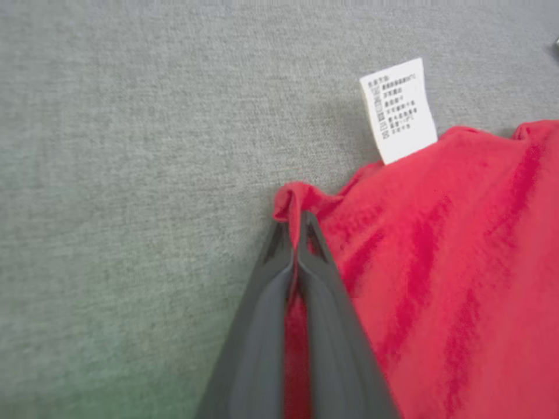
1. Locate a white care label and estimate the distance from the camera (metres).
[398, 110], 0.109 metres
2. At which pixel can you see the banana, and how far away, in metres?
can't see any banana
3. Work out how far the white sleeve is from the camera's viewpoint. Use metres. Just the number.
can't see any white sleeve
